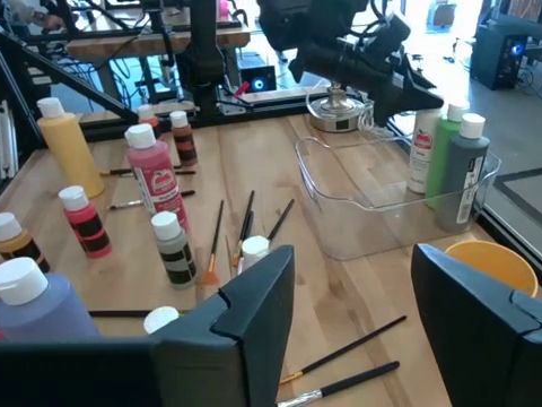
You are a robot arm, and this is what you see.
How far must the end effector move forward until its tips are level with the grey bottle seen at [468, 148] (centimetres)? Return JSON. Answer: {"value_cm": 34.9}
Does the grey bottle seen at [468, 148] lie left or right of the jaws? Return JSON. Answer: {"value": "right"}
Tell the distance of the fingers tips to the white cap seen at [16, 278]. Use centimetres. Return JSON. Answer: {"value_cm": 26.3}
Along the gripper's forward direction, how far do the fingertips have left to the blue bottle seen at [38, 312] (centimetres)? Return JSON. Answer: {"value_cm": 11.7}
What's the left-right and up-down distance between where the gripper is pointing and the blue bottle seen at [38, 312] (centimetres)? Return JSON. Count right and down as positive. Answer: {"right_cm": -21.5, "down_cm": 10.8}
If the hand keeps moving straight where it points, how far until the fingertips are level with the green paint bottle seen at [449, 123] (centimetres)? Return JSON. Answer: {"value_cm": 40.1}
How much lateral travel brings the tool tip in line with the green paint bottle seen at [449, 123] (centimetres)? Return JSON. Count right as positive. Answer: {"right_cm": 15.3}
